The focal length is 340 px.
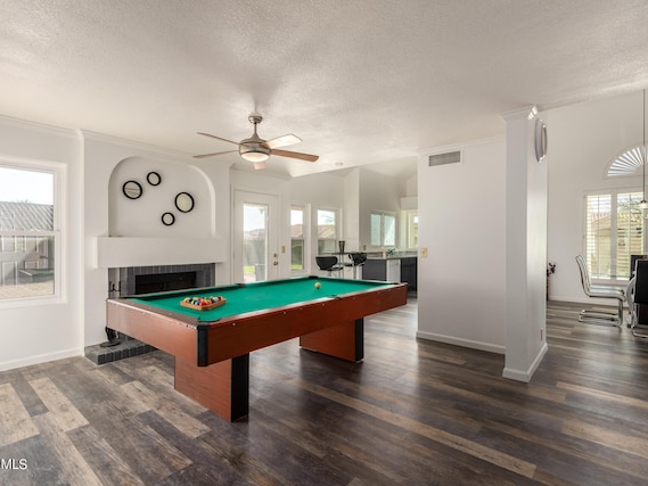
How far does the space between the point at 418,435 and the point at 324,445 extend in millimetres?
623

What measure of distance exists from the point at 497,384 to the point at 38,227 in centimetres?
482

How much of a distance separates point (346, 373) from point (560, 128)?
675 centimetres

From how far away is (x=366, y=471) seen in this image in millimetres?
1892

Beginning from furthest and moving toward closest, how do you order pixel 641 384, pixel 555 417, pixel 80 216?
pixel 80 216
pixel 641 384
pixel 555 417

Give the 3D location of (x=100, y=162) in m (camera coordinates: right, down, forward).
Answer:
(-2.53, -0.92, 3.80)

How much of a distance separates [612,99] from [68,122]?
8398mm

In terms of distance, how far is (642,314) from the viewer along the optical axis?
16.3 feet

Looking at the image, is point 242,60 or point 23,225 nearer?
point 242,60

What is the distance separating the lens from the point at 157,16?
178 cm

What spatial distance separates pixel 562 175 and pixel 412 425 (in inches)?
265

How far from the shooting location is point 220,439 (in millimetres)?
2179

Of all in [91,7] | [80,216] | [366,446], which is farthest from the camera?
[80,216]

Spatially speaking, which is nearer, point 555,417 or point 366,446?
point 366,446

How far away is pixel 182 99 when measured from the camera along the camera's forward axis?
2842mm

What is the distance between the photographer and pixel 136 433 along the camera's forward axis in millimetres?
2225

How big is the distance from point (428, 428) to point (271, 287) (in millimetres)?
1920

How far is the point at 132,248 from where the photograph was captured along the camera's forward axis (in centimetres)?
396

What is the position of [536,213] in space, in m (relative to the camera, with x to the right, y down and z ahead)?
(2.13, -0.30, 3.51)

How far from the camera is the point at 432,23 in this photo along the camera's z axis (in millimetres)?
1873

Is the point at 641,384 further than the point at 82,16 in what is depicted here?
Yes

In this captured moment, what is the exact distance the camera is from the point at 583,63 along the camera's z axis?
2.31 meters

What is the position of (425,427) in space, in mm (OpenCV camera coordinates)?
(682, 1244, 2341)
